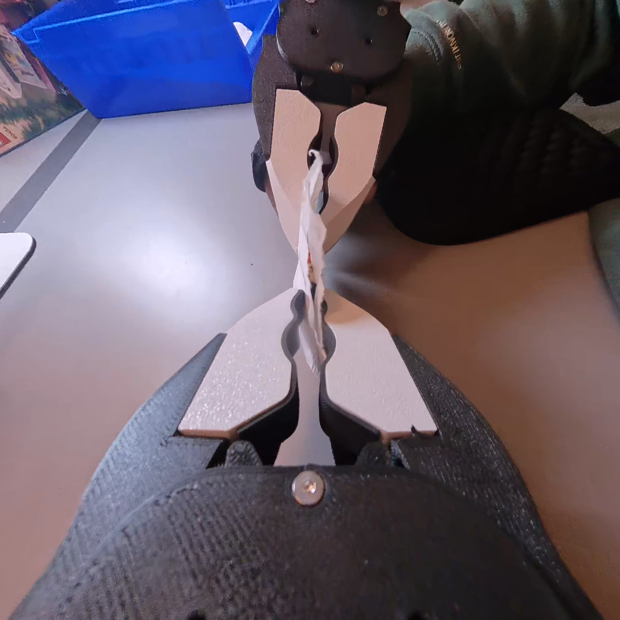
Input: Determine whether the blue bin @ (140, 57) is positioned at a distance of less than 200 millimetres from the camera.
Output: Nope
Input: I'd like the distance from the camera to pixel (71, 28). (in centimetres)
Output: 30.6 centimetres
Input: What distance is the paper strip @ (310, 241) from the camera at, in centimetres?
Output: 10.9 centimetres
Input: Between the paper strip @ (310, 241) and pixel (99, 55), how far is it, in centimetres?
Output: 45.4 centimetres
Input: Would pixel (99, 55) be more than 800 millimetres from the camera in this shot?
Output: Nope
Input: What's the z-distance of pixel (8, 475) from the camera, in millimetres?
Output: 171 millimetres
